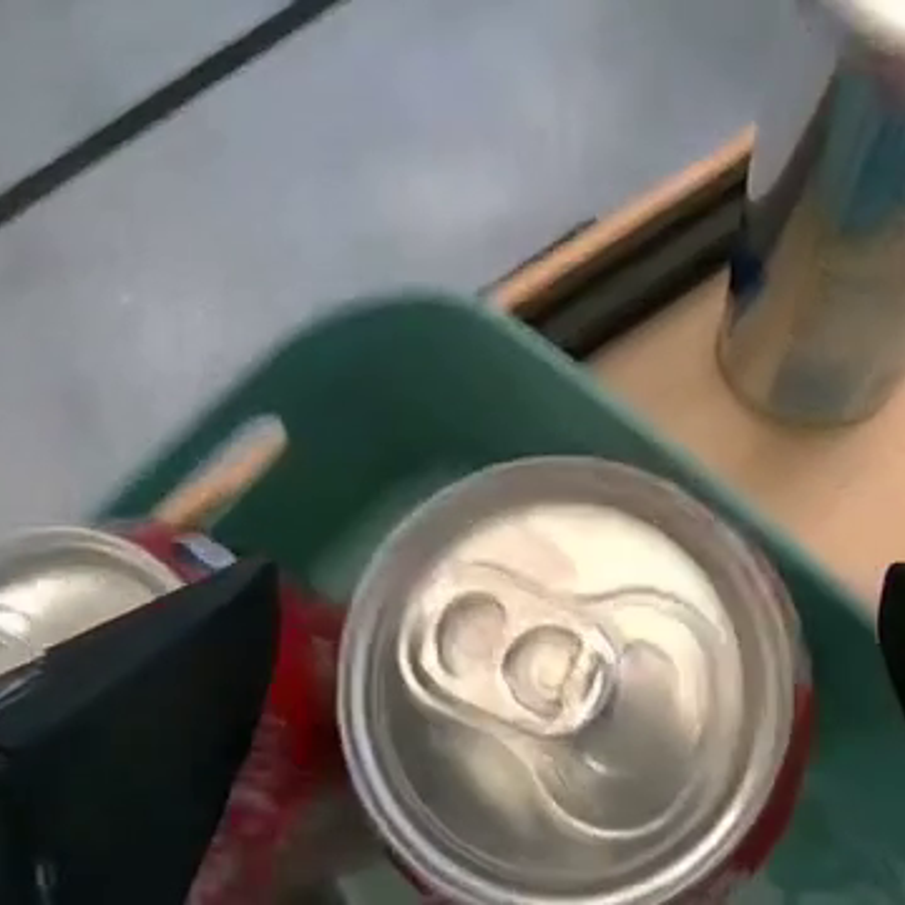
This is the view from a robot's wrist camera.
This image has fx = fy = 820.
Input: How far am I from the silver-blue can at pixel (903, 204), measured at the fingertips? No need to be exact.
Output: Approximately 4 inches.
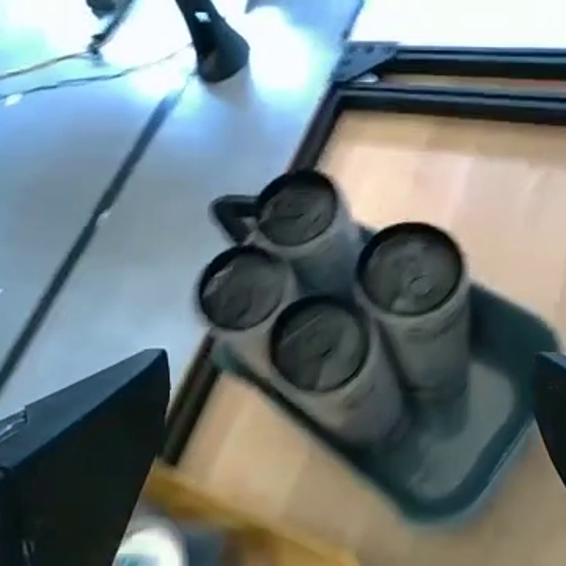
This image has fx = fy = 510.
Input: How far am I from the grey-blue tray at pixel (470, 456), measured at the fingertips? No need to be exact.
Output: Approximately 11 inches.
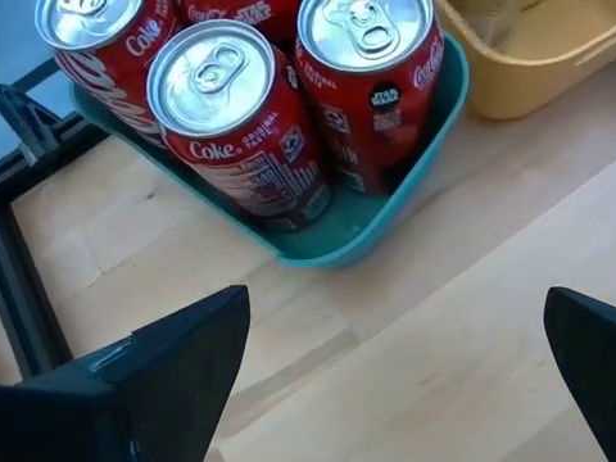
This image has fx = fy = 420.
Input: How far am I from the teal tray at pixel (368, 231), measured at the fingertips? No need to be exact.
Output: Approximately 3 inches.
